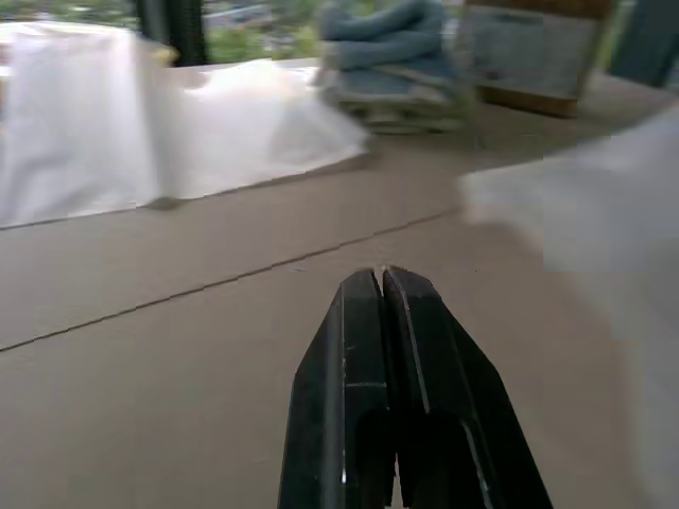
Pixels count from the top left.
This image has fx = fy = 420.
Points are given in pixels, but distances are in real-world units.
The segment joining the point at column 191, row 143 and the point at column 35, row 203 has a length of 9 centimetres.
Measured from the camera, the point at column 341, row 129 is 31 centimetres away.
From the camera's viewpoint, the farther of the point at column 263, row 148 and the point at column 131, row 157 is the point at column 263, row 148.
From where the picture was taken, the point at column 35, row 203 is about 22 centimetres away.
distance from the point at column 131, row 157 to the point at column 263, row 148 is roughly 8 centimetres
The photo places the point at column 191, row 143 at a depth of 27 centimetres.
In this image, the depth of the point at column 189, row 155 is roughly 26 centimetres.
